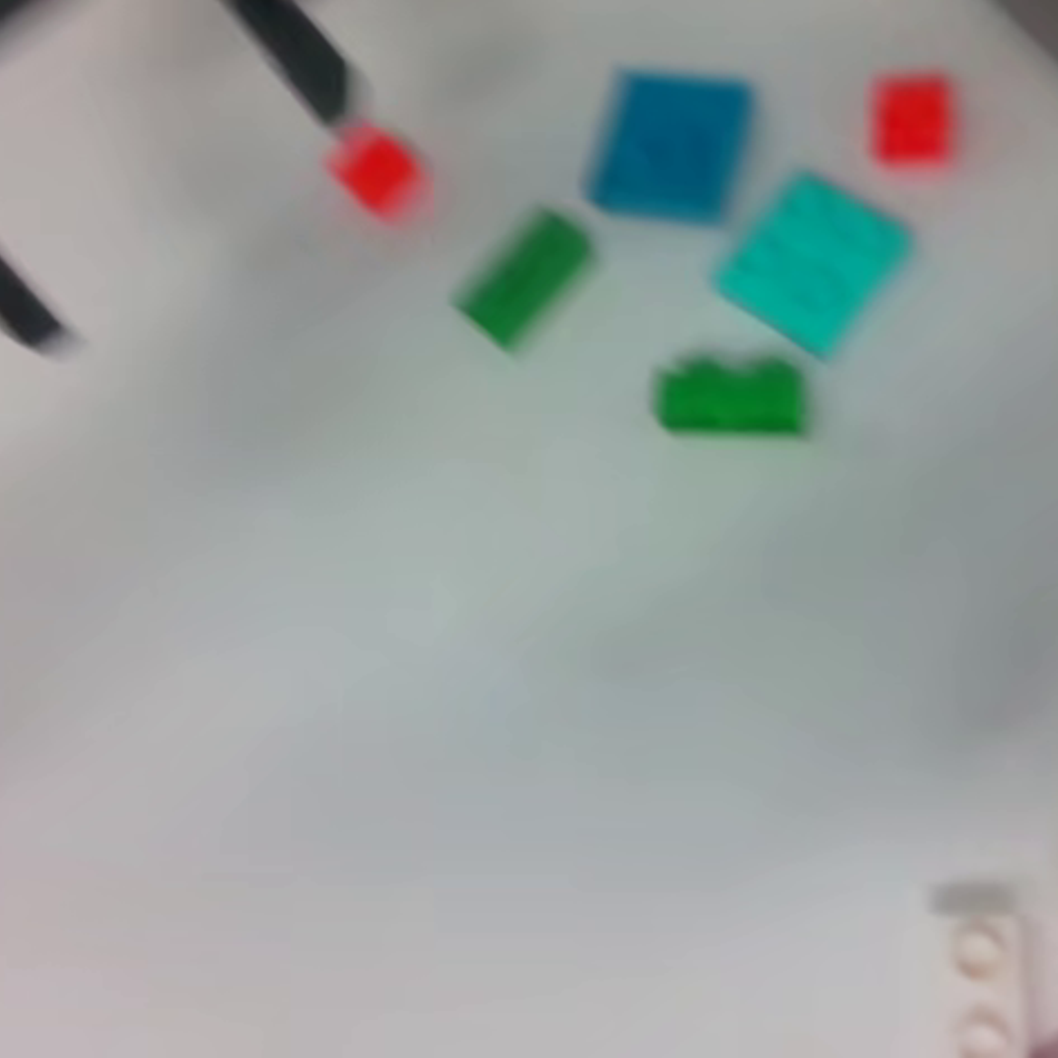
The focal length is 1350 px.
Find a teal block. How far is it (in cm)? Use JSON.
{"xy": [813, 260], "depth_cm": 29.1}
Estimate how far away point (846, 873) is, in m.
0.27
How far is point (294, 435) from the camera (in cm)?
32.2
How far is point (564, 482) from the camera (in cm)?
30.2
